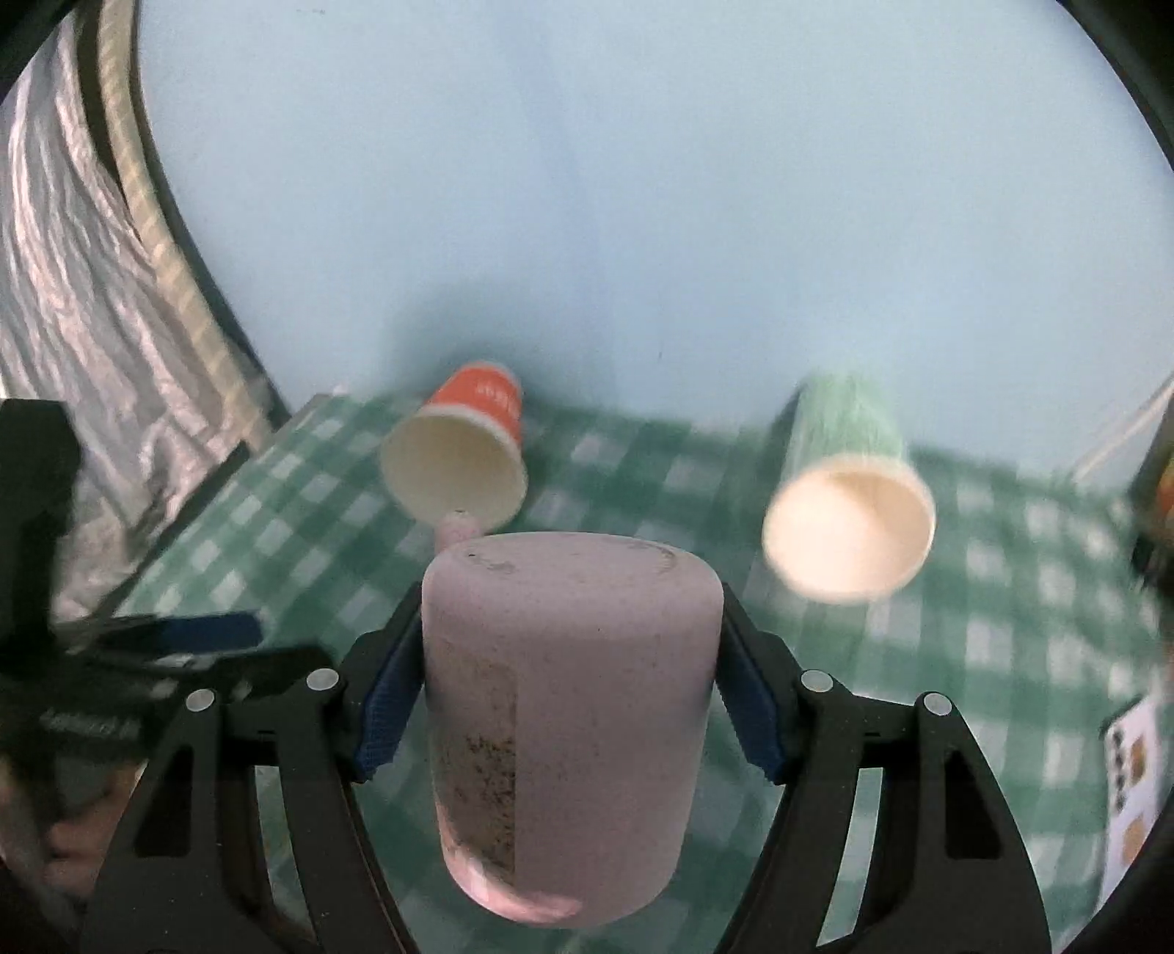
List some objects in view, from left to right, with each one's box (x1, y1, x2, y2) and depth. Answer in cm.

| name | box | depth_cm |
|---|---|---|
| red paper cup | [381, 362, 528, 532] | 25.9 |
| green paper cup | [762, 375, 936, 603] | 22.8 |

